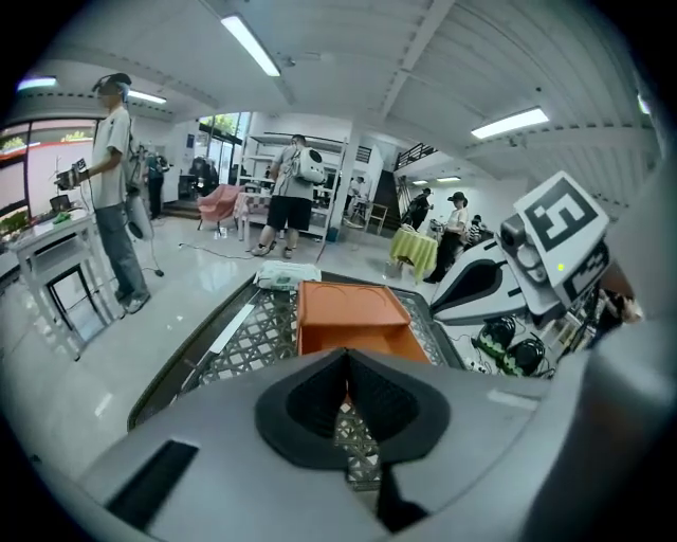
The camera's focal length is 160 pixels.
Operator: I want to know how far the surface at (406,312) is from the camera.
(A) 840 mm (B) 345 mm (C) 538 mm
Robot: B
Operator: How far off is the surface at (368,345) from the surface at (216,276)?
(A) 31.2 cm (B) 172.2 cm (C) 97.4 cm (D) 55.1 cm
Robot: B
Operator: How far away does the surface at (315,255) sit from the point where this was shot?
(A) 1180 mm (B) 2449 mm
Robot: B
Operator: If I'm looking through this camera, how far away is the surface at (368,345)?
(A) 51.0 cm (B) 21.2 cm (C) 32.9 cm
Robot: C
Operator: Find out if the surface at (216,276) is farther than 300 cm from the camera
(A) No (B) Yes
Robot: A
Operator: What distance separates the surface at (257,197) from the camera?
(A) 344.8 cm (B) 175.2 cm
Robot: B
